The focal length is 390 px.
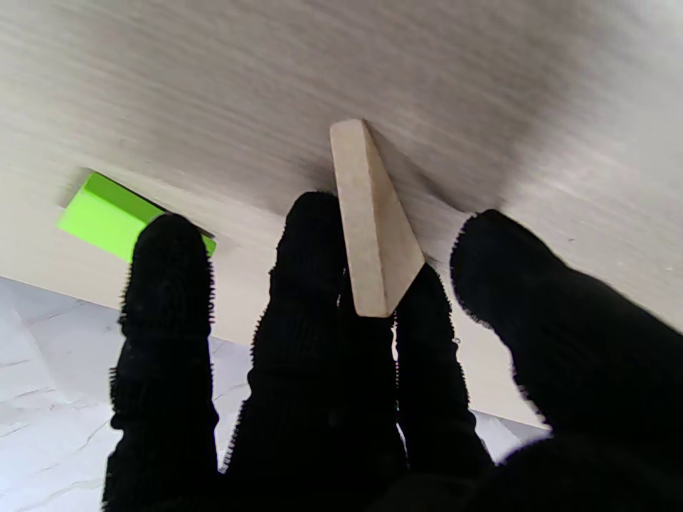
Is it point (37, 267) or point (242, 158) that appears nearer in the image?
point (242, 158)

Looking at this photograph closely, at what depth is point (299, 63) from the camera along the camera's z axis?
0.247 ft

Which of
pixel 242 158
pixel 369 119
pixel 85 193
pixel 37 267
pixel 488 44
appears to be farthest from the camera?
pixel 37 267

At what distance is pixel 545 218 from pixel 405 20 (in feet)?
0.212

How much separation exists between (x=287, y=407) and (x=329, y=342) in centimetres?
1.7

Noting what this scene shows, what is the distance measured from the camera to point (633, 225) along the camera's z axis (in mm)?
96

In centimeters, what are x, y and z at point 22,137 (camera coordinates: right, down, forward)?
(-9.7, -3.6, 12.1)

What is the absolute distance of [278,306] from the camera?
95 millimetres

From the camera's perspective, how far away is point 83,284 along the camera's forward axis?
0.281 meters

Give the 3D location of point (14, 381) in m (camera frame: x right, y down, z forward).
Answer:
(-0.278, 0.107, 0.334)

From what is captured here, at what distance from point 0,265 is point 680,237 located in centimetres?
38.2

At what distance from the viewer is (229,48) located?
7.6 cm

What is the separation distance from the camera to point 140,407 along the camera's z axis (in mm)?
82

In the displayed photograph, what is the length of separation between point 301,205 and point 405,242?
0.102 feet

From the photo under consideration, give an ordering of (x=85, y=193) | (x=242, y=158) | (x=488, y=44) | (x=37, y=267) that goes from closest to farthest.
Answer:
1. (x=488, y=44)
2. (x=242, y=158)
3. (x=85, y=193)
4. (x=37, y=267)

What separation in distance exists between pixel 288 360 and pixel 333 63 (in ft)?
0.209

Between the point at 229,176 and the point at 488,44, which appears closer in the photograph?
the point at 488,44

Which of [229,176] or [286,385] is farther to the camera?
[229,176]

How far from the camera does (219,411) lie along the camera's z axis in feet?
1.279

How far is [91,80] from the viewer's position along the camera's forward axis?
0.091 meters

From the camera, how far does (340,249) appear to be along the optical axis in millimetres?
96

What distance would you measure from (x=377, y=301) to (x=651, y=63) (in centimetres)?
6.7

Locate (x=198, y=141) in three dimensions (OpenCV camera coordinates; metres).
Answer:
(-0.037, -0.030, 0.104)
